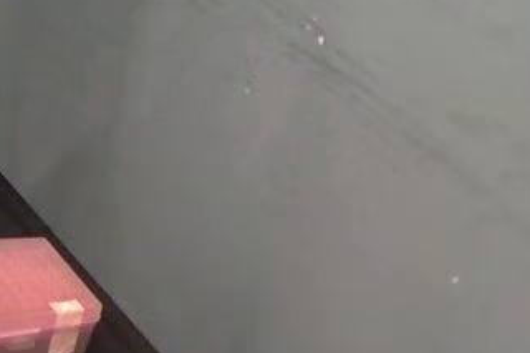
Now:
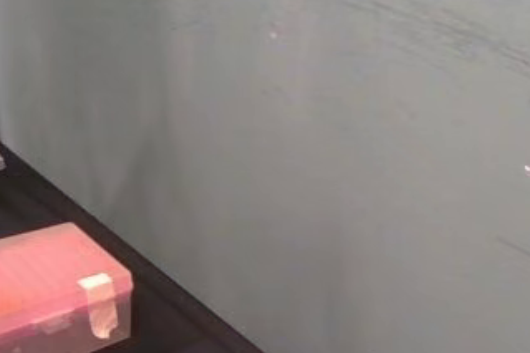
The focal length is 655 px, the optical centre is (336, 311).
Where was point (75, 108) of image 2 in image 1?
[11, 89]
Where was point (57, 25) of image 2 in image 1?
[15, 4]
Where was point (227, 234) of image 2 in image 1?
[146, 258]
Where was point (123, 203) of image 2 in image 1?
[38, 196]
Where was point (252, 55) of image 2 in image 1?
[220, 101]
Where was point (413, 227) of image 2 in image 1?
[337, 301]
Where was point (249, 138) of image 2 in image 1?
[195, 175]
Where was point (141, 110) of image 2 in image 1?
[86, 114]
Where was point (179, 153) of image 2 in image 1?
[116, 167]
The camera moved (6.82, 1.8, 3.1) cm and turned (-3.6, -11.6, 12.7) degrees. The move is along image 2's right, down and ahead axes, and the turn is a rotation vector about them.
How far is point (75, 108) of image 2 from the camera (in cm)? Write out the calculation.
Same point in image 1: (11, 89)
Lens distortion: small
Corrected for the turn = (11, 89) rotated by (3.6, 11.6, -12.7) degrees = (116, 121)
Shift in x = 116 - 75 = 41 px
Pixels from centre = 116 - 336 = -220 px
Depth = (focal length · move right - pixels from centre · move ahead) / shift = (655 · 6.82 - (-220) · 3.1) / 41 = (4467.1 - (-682)) / 41 = 5149.1 / 41 = 125.6 cm
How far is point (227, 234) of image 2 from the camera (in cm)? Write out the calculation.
Same point in image 1: (146, 258)
Lens distortion: small
Corrected for the turn = (146, 258) rotated by (3.6, 11.6, -12.7) degrees = (271, 247)
Shift in x = 271 - 227 = 44 px
Pixels from centre = 271 - 336 = -65 px
Depth = (focal length · move right - pixels from centre · move ahead) / shift = (655 · 6.82 - (-65) · 3.1) / 44 = (4467.1 - (-201.5)) / 44 = 4668.6 / 44 = 106.1 cm
